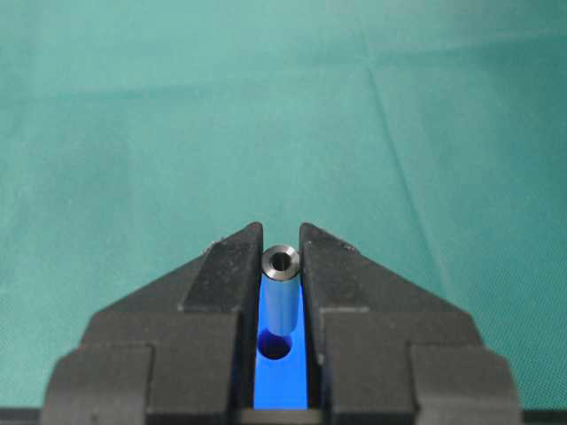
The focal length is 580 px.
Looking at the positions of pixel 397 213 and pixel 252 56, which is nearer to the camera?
pixel 397 213

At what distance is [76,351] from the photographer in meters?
0.081

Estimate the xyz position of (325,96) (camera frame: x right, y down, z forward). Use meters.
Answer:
(0.028, -0.075, 0.350)

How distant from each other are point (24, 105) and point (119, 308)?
0.966 feet

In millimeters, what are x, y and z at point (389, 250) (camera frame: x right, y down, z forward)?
(56, 15, 292)

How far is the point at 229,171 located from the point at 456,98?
0.146 metres

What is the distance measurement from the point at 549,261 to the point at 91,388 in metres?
0.264

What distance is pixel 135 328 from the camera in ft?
0.290

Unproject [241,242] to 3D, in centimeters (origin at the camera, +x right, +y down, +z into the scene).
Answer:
(-0.9, 0.5, 13.2)

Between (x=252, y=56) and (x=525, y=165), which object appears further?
(x=252, y=56)

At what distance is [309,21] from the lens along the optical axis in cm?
38.7

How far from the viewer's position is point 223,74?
36.0 centimetres

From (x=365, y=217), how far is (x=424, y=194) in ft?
0.118

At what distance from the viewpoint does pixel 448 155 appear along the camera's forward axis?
325mm

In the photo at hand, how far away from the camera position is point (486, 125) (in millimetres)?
337

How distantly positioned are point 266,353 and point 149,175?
139 mm

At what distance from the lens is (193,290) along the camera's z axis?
0.103m

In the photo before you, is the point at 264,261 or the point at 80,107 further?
the point at 80,107

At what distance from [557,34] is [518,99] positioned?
70 mm

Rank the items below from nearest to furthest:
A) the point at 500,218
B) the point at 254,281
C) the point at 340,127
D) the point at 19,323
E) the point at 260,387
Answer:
the point at 254,281 < the point at 260,387 < the point at 19,323 < the point at 500,218 < the point at 340,127

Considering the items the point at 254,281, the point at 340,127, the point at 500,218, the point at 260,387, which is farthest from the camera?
the point at 340,127

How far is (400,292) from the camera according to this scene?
104 mm

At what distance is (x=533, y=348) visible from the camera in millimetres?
264
